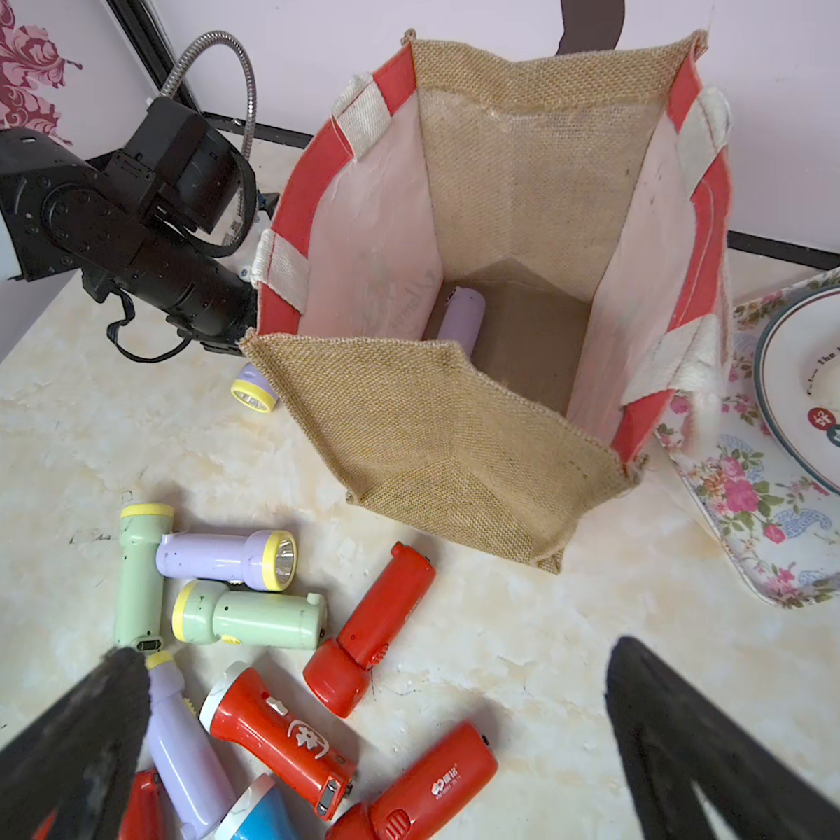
Tell me the distance between the camera and the red flashlight at pixel [340, 666].

Roughly 34.6 cm

image from the wrist: is it up or down to get on the bag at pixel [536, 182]

Up

How far from the tips of my gripper is the lilac flashlight at pixel [256, 561]?

Roughly 31.7 cm

Distance between end-effector fingertips and the floral tray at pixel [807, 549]?

Roughly 41.2 cm

Relative to where the hand is now, is the bag left or right?

Right

How far does the arm still need to advance before the fingertips are even with the bag?

Roughly 31.3 cm

If the gripper were to line up with the red flashlight at pixel [340, 666], would it shift left or right?

Left

